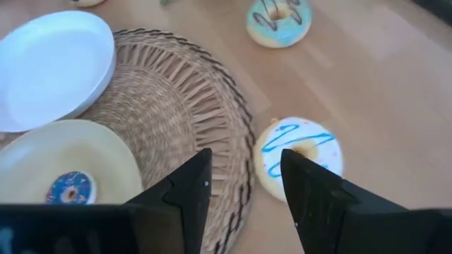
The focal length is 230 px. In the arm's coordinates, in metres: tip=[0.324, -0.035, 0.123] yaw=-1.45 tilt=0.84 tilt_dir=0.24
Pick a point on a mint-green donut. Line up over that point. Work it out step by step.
Mint-green donut: at (278, 20)
Spot straight below the gripper: (256, 206)
Offset right in the picture ≈ 0.042 m
Offset up in the picture ≈ 0.212 m
Picture right, in the arm's axes = (cos(yaw), sin(yaw)) = (cos(-1.45), sin(-1.45)) = (0.121, -0.993)
Picture up, in the arm's axes = (-sin(yaw), cos(yaw)) = (0.993, 0.121)
Move = offset right * picture right + offset up * picture up = 0.042 * (0.121, -0.993) + 0.212 * (0.993, 0.121) = (0.216, -0.016) m
Goal = tip + move = (0.324, -0.035) + (0.216, -0.016) = (0.540, -0.051) m
Distance to move = sqrt(0.216^2 + (-0.016)^2) = 0.217 m
Lined up before the move (within 0.02 m)? 0.217 >= 0.02, so no
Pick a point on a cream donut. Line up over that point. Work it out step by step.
Cream donut: at (325, 151)
Spot straight below the gripper: (256, 206)
Offset right in the picture ≈ 0.067 m
Offset up in the picture ≈ 0.042 m
Picture right, in the arm's axes = (cos(yaw), sin(yaw)) = (cos(-1.45), sin(-1.45)) = (0.121, -0.993)
Picture up, in the arm's axes = (-sin(yaw), cos(yaw)) = (0.993, 0.121)
Move = offset right * picture right + offset up * picture up = 0.067 * (0.121, -0.993) + 0.042 * (0.993, 0.121) = (0.050, -0.061) m
Goal = tip + move = (0.324, -0.035) + (0.050, -0.061) = (0.374, -0.096) m
Distance to move = sqrt(0.050^2 + (-0.061)^2) = 0.079 m
Lined up before the move (within 0.02 m)? 0.079 >= 0.02, so no
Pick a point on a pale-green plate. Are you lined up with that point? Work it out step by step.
Pale-green plate: at (106, 152)
Spot straight below the gripper: (256, 206)
Offset right in the picture ≈ -0.160 m
Offset up in the picture ≈ 0.057 m
Picture right, in the arm's axes = (cos(yaw), sin(yaw)) = (cos(-1.45), sin(-1.45)) = (0.121, -0.993)
Picture up, in the arm's axes = (-sin(yaw), cos(yaw)) = (0.993, 0.121)
Move = offset right * picture right + offset up * picture up = -0.160 * (0.121, -0.993) + 0.057 * (0.993, 0.121) = (0.037, 0.166) m
Goal = tip + move = (0.324, -0.035) + (0.037, 0.166) = (0.361, 0.131) m
Distance to move = sqrt(0.037^2 + 0.166^2) = 0.170 m
Lined up (within 0.02 m)? 0.170 >= 0.02, so no
